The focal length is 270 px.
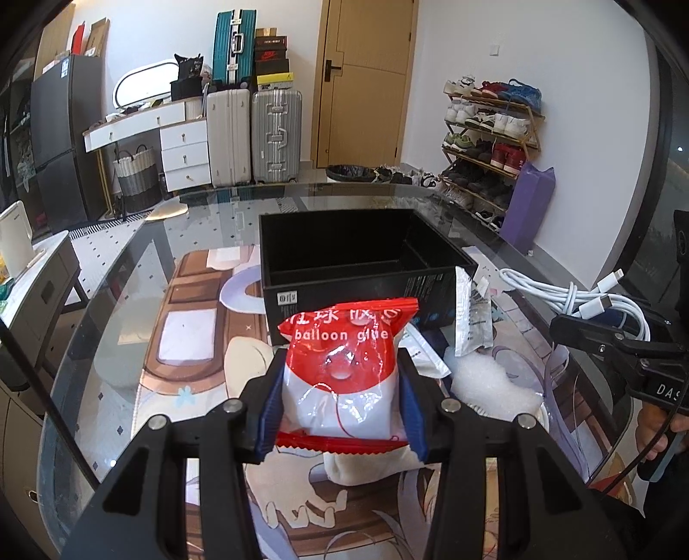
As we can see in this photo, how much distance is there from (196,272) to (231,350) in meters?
0.132

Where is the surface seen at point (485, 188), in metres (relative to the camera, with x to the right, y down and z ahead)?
(0.904, -0.621, 1.425)

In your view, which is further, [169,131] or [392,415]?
[169,131]

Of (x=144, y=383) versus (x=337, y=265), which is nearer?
(x=144, y=383)

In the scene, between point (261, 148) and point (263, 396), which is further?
point (261, 148)

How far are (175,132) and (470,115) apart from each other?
6.366 ft

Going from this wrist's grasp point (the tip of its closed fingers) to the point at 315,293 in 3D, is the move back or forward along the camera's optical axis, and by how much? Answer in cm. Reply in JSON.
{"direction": "forward", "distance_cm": 4.3}

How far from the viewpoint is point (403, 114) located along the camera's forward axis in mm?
2206

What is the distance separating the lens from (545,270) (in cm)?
122.8

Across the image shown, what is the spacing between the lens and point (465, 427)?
2.56 inches

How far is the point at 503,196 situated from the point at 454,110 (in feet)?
2.172

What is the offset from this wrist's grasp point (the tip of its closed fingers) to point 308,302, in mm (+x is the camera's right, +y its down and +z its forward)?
(-23, -24, 47)

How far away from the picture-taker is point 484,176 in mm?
1478

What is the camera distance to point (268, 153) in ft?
5.335

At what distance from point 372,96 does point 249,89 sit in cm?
120.7

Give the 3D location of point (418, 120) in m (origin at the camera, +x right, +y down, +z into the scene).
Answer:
(0.723, -1.592, 2.100)

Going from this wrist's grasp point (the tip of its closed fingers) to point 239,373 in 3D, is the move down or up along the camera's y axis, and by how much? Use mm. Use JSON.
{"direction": "down", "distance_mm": 34}

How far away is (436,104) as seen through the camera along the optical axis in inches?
71.72

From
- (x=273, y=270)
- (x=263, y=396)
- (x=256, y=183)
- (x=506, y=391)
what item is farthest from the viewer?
(x=256, y=183)

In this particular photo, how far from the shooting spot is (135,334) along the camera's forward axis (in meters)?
0.201

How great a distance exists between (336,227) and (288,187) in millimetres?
347

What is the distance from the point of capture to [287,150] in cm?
165.3

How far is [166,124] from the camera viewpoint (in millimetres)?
1214

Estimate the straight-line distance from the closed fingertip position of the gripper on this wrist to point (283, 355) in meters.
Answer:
0.036

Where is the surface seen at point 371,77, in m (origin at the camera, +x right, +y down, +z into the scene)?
(0.264, -1.927, 1.872)

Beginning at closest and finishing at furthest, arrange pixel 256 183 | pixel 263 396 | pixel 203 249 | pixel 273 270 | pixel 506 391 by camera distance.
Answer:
pixel 263 396, pixel 506 391, pixel 273 270, pixel 203 249, pixel 256 183

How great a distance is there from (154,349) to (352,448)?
205 mm
